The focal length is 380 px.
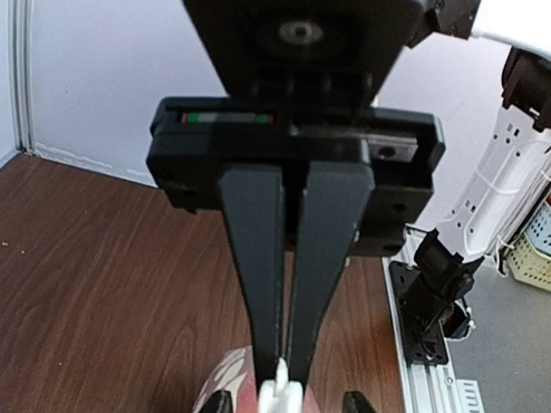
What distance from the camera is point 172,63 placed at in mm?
563

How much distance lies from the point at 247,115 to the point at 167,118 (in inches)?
1.05

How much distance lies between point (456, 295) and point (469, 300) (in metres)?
0.192

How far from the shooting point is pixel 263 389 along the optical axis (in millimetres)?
93

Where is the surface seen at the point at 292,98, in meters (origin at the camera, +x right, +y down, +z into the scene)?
(0.004, -0.024, 0.080)

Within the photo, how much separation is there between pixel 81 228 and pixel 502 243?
0.794 meters

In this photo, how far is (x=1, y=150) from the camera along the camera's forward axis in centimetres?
58.7

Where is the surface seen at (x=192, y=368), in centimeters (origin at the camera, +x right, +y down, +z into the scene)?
(-9.4, 18.1, 38.7)

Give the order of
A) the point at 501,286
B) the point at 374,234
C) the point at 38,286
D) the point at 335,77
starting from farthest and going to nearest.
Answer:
the point at 501,286 > the point at 38,286 > the point at 374,234 > the point at 335,77

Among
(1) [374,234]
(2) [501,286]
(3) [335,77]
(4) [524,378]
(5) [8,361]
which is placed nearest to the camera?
(3) [335,77]

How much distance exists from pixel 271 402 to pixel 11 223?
1.804 feet

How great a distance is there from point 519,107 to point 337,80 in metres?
0.363

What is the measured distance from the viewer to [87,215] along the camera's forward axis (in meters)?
0.531

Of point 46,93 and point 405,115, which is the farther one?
point 46,93

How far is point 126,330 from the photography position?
40.1cm

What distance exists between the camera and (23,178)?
0.554 m

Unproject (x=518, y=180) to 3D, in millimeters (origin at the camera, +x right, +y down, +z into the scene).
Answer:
(265, -30, 351)

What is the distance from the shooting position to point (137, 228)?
1.774 ft

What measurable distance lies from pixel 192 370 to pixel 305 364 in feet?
1.099

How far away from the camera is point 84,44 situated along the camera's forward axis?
548 mm

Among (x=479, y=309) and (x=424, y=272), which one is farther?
(x=479, y=309)

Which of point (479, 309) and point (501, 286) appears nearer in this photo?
point (479, 309)

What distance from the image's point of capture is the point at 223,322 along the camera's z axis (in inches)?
17.70
